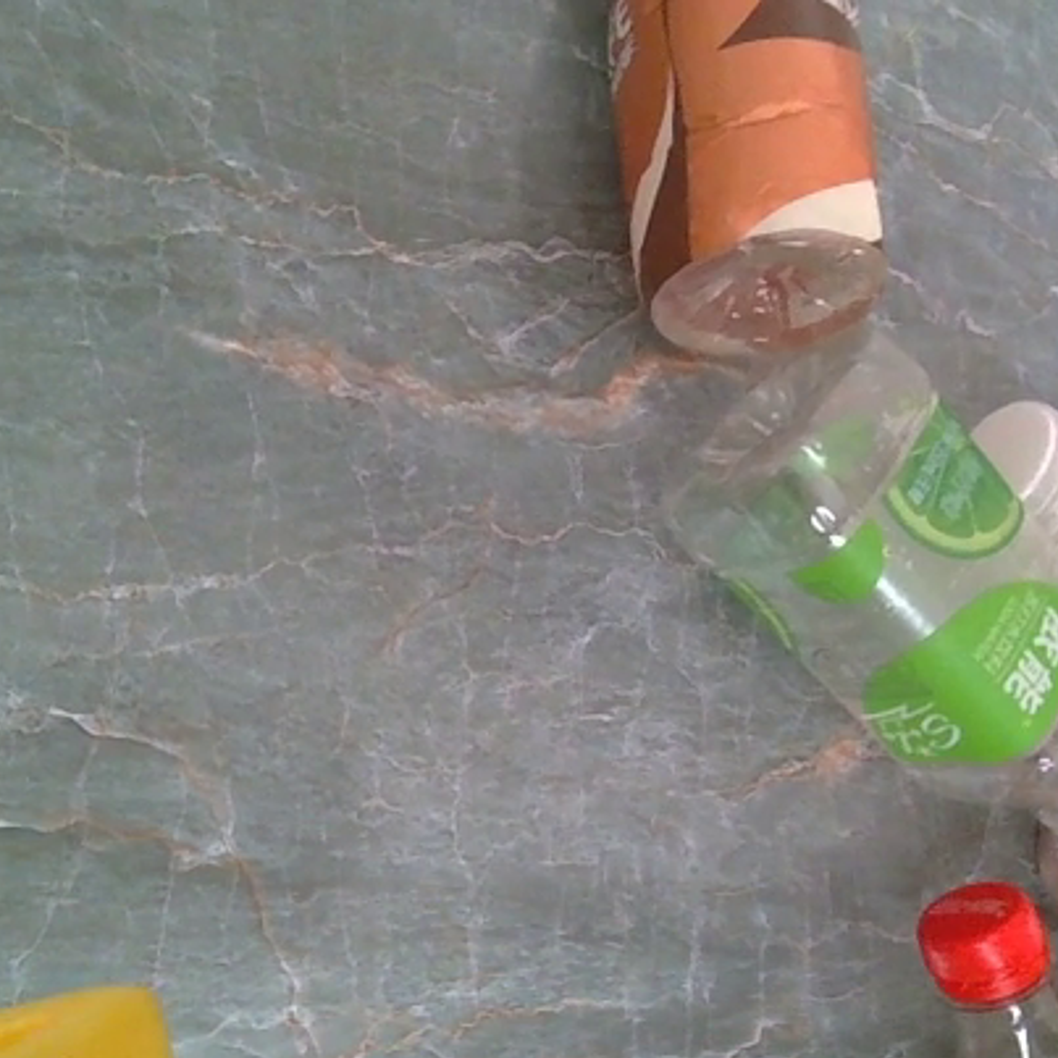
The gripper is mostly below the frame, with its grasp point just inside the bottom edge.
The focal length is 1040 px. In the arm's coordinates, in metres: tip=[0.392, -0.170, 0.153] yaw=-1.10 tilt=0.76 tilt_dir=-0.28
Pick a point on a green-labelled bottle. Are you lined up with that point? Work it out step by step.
Green-labelled bottle: at (922, 592)
Spot straight below the gripper: (314, 850)
Gap right in the picture ≈ 0.115 m
Gap up in the picture ≈ 0.052 m
Picture right, in the arm's axes = (cos(yaw), sin(yaw)) = (cos(-1.10), sin(-1.10)) = (0.454, -0.891)
Picture up, in the arm's axes = (-sin(yaw), cos(yaw)) = (0.891, 0.454)
Move = gap right * picture right + gap up * picture up = 0.115 * (0.454, -0.891) + 0.052 * (0.891, 0.454) = (0.099, -0.079) m
Target = tip + move = (0.392, -0.170) + (0.099, -0.079) = (0.491, -0.249) m
Distance to move = sqrt(0.099^2 + (-0.079)^2) = 0.127 m
Lined up (within 0.02 m)? 0.127 >= 0.02, so no
